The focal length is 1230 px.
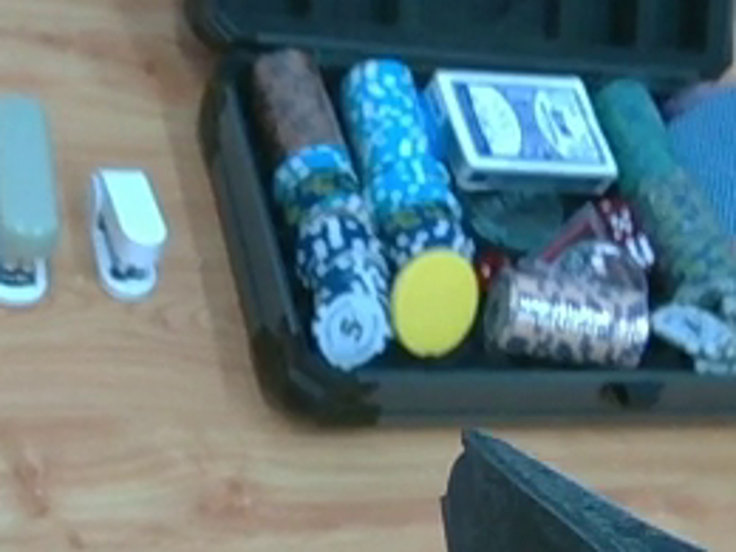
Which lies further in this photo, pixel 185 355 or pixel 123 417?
pixel 185 355

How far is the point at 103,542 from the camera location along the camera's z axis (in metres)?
0.491

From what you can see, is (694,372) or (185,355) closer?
(185,355)

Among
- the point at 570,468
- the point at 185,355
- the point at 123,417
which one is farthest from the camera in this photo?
the point at 570,468

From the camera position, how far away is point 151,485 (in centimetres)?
51.7

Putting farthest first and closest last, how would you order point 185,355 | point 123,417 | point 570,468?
point 570,468 → point 185,355 → point 123,417

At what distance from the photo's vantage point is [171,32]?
71.2 cm

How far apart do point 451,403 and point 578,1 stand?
0.970 ft

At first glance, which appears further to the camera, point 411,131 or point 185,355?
point 411,131

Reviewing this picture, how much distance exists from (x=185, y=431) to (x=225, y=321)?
0.069 meters

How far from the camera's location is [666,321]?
0.655 metres

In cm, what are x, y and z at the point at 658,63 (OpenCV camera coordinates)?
(16.2, -12.3, 76.3)

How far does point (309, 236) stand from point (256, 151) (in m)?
0.070

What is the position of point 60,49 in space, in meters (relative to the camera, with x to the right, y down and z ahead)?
(-0.171, -0.127, 0.671)

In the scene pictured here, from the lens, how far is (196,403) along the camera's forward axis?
55.3 centimetres

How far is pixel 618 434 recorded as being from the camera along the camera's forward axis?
2.097 ft

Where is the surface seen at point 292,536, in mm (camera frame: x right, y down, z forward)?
(-33, 112, 529)

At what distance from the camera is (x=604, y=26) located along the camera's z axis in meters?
0.771

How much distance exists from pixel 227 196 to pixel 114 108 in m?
0.092

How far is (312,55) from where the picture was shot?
661mm

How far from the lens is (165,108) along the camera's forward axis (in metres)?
0.670

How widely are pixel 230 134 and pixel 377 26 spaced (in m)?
0.122

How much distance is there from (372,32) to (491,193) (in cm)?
11.0
